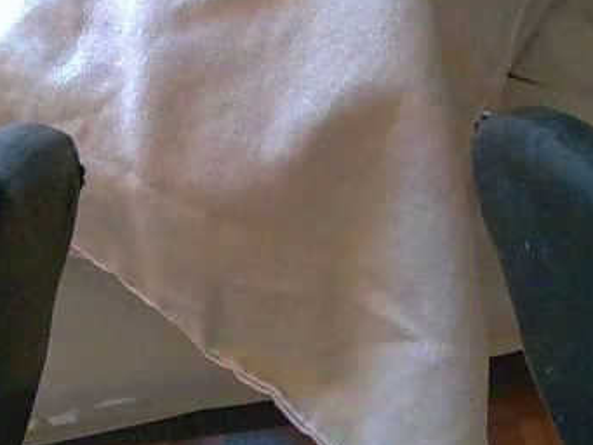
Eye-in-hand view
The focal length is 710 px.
- pixel (39, 242) or pixel (202, 110) in front: Pixel (39, 242).
- lens-to-pixel (392, 134) distance: 0.159 meters.
- Euclidean pixel (193, 37)–pixel (207, 247): 0.051 meters.
- pixel (207, 247) camera depth: 0.173 meters.
